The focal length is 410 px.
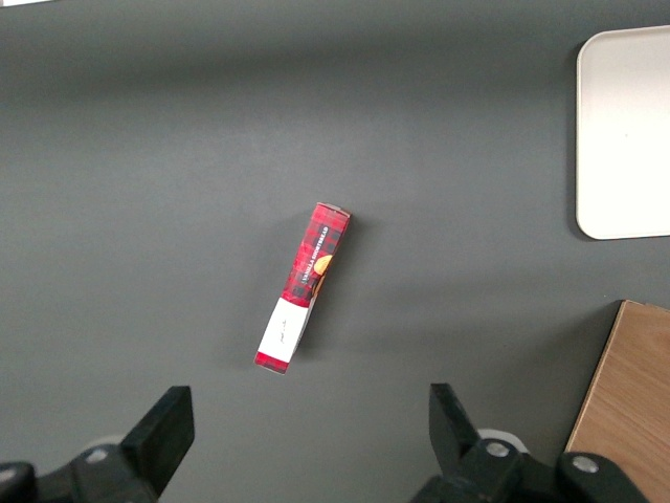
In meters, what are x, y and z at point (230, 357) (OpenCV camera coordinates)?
(-0.153, 0.144, 0.578)

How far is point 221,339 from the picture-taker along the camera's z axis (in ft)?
1.89

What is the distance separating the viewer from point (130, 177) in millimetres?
547

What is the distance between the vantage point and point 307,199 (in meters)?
0.54

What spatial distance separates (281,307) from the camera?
0.48m

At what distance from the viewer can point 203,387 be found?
593 mm

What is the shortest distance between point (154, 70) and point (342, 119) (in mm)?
255

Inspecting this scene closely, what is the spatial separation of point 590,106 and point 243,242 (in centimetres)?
48.5

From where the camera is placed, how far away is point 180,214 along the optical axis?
0.55m

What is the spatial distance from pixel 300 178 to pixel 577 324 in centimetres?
42.5

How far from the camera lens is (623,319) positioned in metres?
0.53

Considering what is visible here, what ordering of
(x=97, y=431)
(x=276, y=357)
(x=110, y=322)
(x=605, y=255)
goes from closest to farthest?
(x=276, y=357) → (x=605, y=255) → (x=110, y=322) → (x=97, y=431)

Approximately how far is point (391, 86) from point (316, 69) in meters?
0.10

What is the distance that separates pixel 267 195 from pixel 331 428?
1.128 feet

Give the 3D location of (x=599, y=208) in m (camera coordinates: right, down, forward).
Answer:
(0.343, -0.064, 0.531)

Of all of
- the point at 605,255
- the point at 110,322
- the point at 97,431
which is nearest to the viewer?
the point at 605,255

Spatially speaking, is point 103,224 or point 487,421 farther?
point 487,421

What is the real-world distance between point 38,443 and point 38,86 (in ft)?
1.68

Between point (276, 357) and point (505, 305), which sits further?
point (505, 305)

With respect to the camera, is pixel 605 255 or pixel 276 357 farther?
pixel 605 255

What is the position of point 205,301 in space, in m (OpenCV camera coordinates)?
(-0.185, 0.062, 0.568)

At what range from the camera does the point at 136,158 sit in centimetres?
54.4

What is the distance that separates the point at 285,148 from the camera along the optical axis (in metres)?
0.54
